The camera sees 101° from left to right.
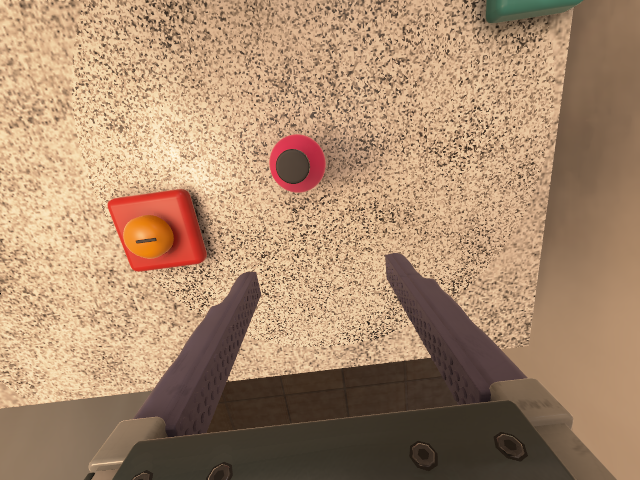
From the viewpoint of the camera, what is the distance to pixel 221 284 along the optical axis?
38.3 cm

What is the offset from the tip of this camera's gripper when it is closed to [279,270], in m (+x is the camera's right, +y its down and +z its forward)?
(-0.059, 0.022, 0.210)

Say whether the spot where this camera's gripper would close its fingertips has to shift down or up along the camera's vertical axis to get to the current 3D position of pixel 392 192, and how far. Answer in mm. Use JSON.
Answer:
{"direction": "up", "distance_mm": 84}

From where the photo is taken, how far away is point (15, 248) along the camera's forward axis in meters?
0.362

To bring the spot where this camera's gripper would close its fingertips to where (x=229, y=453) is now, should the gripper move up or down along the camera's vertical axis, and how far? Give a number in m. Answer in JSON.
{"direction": "down", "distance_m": 0.020}

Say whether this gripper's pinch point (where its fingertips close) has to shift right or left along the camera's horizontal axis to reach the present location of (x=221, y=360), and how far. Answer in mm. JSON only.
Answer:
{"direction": "left", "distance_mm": 39}

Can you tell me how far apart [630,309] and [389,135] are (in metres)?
0.437

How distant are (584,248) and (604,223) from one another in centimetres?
5.4

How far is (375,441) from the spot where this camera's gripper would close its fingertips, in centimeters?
11.8

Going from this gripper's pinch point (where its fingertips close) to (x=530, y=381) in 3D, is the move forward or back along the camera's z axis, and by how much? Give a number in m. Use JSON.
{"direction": "back", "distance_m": 0.100}

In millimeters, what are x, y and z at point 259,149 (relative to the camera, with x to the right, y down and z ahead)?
(-75, -112, 327)

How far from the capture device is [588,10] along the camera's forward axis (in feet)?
1.269

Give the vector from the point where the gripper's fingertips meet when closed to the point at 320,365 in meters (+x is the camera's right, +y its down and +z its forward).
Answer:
(0.000, 0.183, 0.263)

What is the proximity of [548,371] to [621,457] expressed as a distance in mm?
149

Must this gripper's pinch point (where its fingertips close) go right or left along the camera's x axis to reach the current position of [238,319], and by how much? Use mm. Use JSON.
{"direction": "left", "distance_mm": 40}

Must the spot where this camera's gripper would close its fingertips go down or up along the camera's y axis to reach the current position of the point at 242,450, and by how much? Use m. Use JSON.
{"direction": "down", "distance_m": 0.019}

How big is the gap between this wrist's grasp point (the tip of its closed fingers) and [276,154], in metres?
0.125

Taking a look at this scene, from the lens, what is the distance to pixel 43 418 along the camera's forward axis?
0.954 m

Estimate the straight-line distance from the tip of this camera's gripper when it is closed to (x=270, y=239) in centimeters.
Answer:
20.9

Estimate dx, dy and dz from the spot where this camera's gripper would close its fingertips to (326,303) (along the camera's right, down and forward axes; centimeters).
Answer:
(0.9, 7.3, 22.8)
